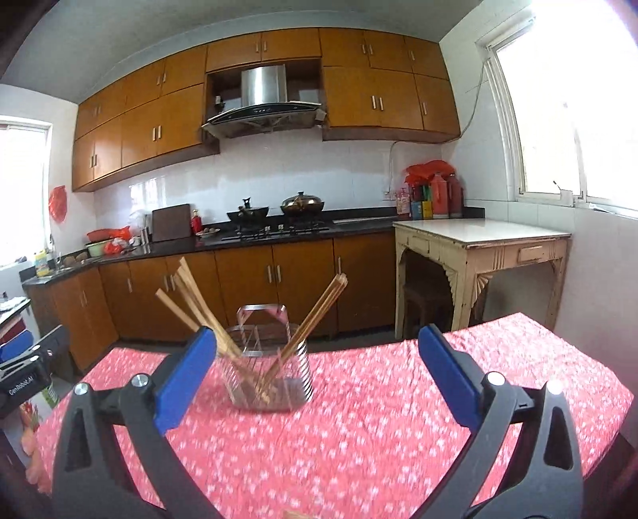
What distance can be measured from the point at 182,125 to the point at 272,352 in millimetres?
1806

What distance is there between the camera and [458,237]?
79.0 cm

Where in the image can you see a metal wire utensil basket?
[267,379]

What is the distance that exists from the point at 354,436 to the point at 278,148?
198.9cm

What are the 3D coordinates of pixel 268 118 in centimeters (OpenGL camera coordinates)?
(-34.9, 99.1, -149.2)

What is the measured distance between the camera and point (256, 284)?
150.5cm

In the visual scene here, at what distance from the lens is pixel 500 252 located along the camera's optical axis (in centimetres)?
72.3

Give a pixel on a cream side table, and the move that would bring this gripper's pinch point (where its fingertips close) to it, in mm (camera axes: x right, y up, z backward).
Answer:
(479,244), offset (544, 91, -574)

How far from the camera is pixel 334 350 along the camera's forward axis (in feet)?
4.97

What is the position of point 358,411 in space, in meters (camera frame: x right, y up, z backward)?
(0.066, -0.247, -0.342)

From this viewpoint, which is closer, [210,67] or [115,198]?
[210,67]

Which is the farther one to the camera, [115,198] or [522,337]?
[115,198]

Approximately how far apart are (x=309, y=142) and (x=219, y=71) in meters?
0.97

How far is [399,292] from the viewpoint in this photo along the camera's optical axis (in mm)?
1499

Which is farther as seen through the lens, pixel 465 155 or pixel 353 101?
pixel 465 155

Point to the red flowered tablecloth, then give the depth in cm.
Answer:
[359,439], 28.3 cm

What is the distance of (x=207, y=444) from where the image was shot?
10.52 inches

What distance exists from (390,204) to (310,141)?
86.4cm

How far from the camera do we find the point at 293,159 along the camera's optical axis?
6.170 ft

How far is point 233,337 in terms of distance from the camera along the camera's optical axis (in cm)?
38.9
